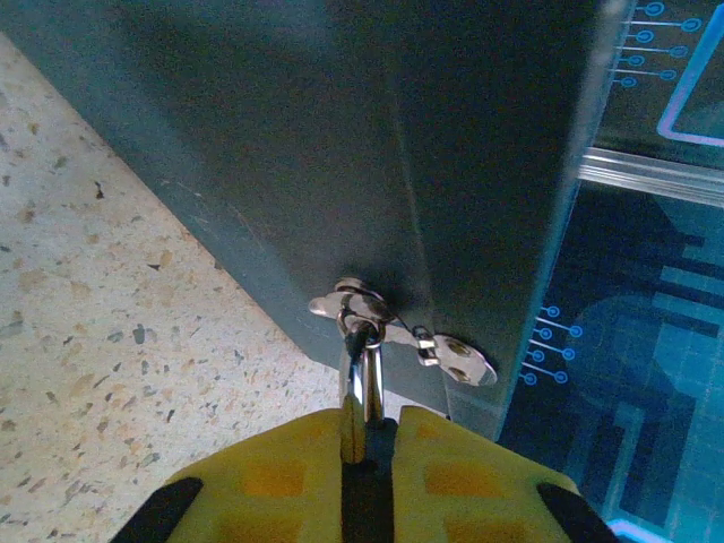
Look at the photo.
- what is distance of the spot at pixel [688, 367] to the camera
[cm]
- ~60.8 cm.
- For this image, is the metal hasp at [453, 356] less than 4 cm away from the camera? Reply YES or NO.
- NO.
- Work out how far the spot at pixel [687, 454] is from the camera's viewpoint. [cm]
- ~57.8 cm.
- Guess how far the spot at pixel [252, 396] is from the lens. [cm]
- ~15.1 cm.
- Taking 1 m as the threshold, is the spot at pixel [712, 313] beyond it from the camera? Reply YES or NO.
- NO.
